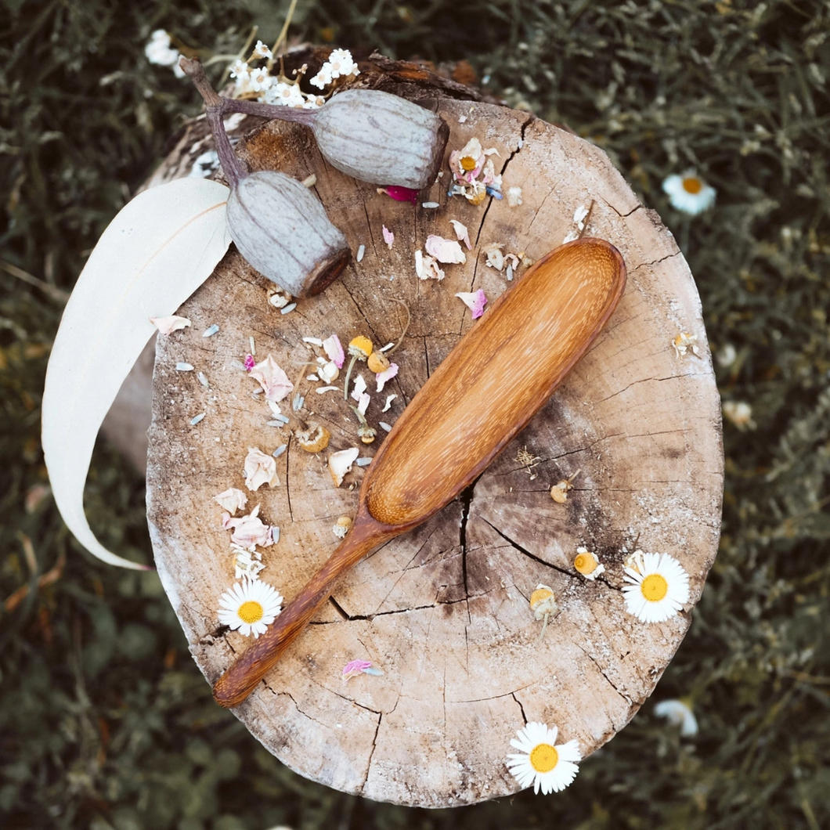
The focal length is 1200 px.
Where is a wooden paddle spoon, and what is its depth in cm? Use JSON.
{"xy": [459, 422], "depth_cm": 45.1}
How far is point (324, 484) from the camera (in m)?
0.466
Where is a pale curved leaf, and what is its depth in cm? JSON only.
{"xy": [121, 324], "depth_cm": 45.9}
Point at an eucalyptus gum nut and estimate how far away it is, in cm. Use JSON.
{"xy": [381, 138], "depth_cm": 44.2}
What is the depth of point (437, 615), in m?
0.465
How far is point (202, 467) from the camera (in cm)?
45.8
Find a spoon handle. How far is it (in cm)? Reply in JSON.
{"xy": [300, 611], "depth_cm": 44.1}
